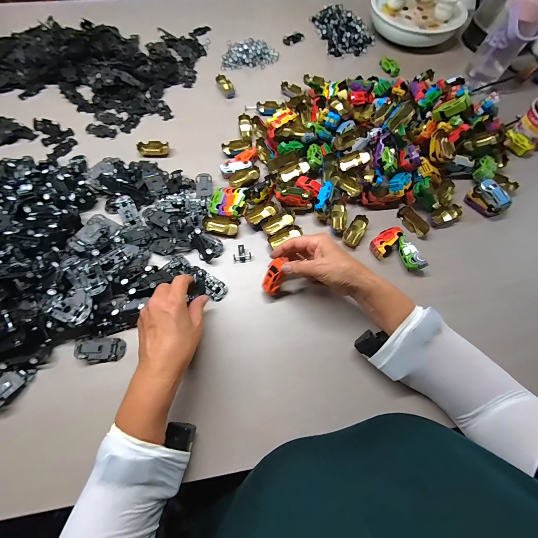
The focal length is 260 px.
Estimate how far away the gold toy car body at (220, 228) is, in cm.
47.6
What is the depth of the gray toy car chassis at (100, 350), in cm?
38.9
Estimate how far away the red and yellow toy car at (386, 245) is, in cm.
46.8
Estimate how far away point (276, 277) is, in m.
0.403
